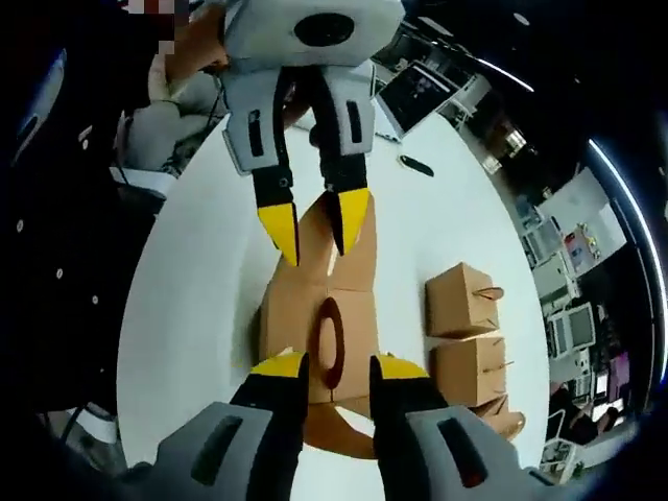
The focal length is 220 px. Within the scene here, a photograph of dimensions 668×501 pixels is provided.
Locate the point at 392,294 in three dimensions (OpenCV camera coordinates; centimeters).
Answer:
(8.0, 6.4, 31.6)

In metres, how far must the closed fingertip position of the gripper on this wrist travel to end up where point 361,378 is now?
0.057

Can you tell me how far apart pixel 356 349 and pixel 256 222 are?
0.203m

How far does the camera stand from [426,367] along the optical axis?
0.279 metres

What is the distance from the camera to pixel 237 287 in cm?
22.9

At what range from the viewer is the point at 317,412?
0.125 metres

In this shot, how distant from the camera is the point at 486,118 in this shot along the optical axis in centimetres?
364.9

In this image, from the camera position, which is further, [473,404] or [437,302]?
[437,302]

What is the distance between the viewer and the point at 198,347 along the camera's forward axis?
0.180 m

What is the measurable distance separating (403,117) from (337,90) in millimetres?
598

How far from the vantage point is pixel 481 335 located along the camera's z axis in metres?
0.363

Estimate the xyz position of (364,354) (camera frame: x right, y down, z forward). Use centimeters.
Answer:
(2.1, 8.6, 17.0)

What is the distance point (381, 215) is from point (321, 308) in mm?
260

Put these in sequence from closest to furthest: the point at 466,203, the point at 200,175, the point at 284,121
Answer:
the point at 284,121
the point at 200,175
the point at 466,203

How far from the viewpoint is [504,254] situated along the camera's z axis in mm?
600

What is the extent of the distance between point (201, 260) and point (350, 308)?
17.9cm

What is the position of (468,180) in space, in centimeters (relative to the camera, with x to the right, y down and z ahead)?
(51.9, -29.0, 74.4)

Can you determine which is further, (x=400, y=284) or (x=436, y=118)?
(x=436, y=118)

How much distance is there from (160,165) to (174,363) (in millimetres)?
632

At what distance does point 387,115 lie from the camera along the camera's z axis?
0.631 m

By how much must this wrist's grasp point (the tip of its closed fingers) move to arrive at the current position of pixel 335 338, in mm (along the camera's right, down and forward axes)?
(-14, 12, 35)

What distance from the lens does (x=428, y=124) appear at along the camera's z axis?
3.008ft

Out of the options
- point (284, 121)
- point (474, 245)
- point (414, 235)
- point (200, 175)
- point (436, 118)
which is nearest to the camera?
point (284, 121)

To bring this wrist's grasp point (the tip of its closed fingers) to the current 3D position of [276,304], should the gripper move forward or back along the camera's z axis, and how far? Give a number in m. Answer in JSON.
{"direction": "forward", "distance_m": 0.033}

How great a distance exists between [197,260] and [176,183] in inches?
5.32

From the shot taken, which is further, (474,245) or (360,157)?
(474,245)

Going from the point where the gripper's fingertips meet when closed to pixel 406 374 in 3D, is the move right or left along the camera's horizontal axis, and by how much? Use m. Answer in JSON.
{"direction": "right", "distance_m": 0.018}
